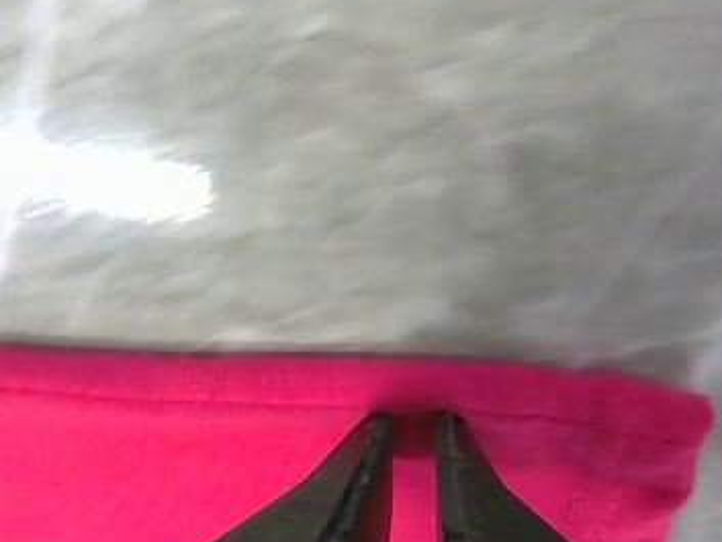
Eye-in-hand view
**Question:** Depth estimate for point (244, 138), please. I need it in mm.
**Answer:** 127

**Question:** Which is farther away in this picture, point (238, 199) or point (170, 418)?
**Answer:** point (170, 418)

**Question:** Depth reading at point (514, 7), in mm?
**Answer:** 114

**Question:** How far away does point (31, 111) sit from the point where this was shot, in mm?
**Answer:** 128

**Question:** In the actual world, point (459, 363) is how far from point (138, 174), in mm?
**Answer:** 62

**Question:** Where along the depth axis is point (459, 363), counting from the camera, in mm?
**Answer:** 142

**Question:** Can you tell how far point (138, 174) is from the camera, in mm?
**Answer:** 132

